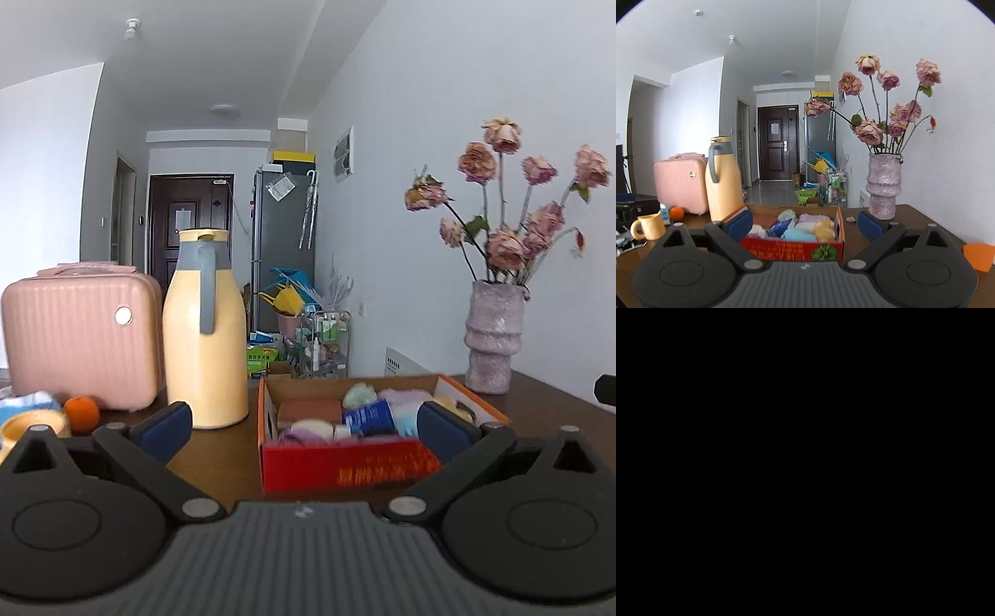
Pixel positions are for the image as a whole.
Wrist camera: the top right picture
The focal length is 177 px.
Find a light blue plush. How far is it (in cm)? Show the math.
Location: (797, 235)
Endpoints: (783, 234), (814, 236)
Size in the image = sqrt((814 - 783)^2 + (236 - 234)^2) = 31 px
Real size ≈ 7.6 cm
Distance = focal length * real size / size in the image = 177 * 7.6 / 31 = 43.4 cm
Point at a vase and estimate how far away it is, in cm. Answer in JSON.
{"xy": [884, 187], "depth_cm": 56.3}
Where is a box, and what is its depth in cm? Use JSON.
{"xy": [792, 248], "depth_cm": 35.6}
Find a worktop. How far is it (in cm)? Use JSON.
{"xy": [912, 220], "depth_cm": 55.3}
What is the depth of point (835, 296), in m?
0.044
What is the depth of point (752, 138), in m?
4.568
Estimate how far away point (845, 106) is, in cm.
221.4
